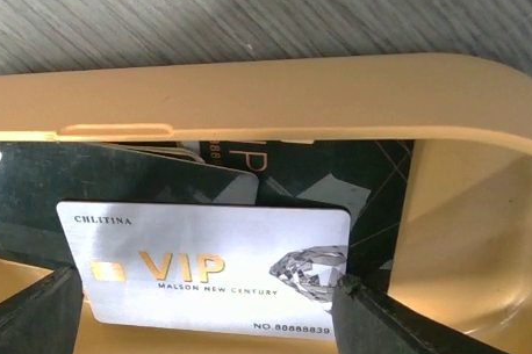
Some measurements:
Operator: The black VIP card seen at (16, 175) is how far from the camera?
Robot: 146 mm.
Operator: How long is the silver-white VIP card seen at (191, 267)?
Robot: 83 mm.
